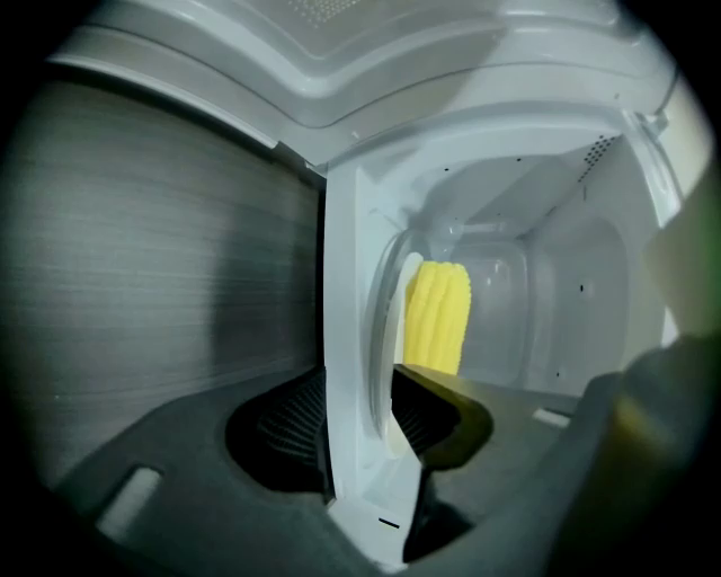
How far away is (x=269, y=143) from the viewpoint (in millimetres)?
80

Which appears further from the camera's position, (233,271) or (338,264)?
(338,264)

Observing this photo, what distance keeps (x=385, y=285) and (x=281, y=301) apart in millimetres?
68

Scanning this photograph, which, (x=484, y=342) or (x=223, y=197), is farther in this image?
(x=484, y=342)

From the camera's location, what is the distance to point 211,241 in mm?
69

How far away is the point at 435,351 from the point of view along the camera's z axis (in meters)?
0.119

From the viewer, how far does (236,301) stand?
80 mm

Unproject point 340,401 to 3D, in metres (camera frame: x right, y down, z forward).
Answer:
(-0.013, 0.077, 0.099)

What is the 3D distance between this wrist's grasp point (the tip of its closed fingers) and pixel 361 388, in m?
0.019

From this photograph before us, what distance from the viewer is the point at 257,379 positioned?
0.086 m

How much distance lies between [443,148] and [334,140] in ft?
0.220

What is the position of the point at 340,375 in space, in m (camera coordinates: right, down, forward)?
(-0.013, 0.057, 0.100)

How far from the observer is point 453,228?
0.256 m

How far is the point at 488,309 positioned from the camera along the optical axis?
0.874 ft

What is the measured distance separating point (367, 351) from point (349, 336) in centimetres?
1.5

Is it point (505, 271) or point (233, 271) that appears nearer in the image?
point (233, 271)

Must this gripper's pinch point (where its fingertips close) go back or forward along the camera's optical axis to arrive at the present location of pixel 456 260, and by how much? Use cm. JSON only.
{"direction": "forward", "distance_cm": 18.3}

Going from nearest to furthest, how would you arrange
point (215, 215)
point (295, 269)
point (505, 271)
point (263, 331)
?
point (215, 215)
point (263, 331)
point (295, 269)
point (505, 271)

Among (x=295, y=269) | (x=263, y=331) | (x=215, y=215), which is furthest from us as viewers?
(x=295, y=269)

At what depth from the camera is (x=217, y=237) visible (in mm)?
72

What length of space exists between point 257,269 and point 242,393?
0.250ft

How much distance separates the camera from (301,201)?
0.380 feet

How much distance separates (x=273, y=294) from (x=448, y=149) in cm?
14.1

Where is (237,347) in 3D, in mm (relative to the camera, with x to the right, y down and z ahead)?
(-68, 34, 78)

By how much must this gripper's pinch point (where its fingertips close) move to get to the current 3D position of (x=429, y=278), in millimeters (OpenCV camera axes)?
(41, -58, 7)

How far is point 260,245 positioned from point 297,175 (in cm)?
6.4

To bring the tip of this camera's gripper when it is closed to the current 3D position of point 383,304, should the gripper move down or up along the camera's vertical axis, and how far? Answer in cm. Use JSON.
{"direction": "up", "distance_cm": 4.2}
